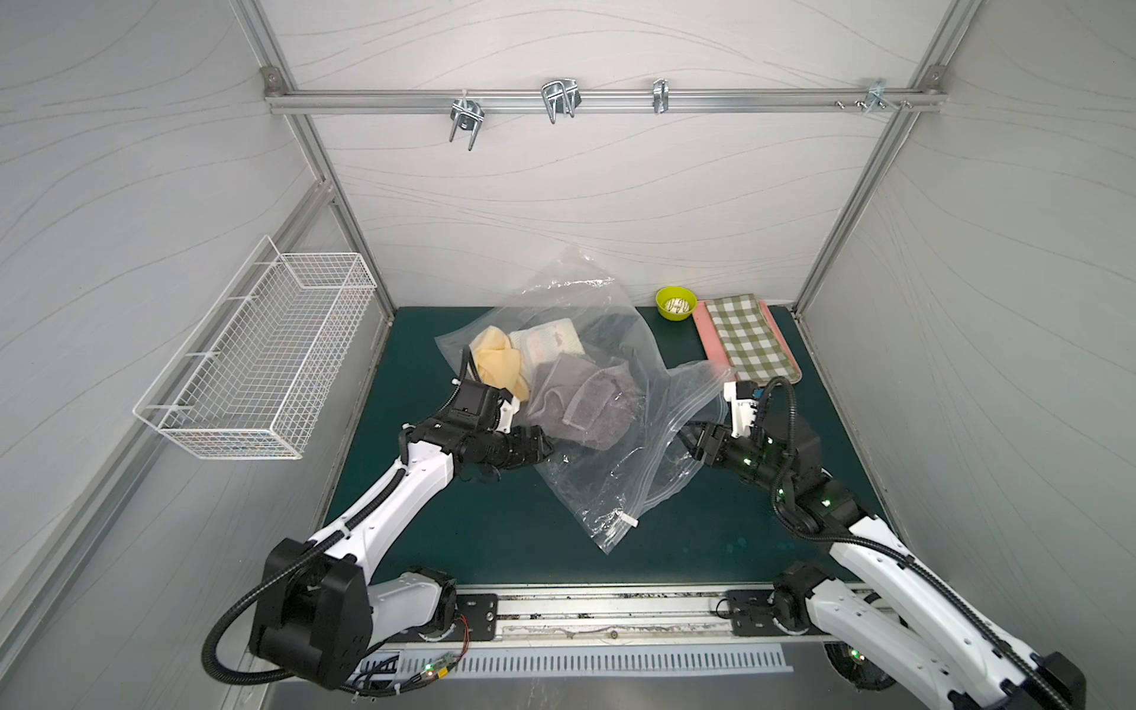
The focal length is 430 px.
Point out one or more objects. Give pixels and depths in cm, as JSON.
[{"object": "green small bowl", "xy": [674, 303], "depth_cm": 121.4}]
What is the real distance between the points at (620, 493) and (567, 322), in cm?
48.8
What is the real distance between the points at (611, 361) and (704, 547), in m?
0.47
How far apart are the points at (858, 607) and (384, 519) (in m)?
0.63
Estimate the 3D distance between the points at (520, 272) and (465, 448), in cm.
68.7
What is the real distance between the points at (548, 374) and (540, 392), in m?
0.05
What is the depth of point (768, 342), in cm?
116.0
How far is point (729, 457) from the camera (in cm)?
67.5
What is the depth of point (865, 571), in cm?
51.5
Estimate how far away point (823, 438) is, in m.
0.56
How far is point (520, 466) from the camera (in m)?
0.74
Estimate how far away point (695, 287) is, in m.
1.23
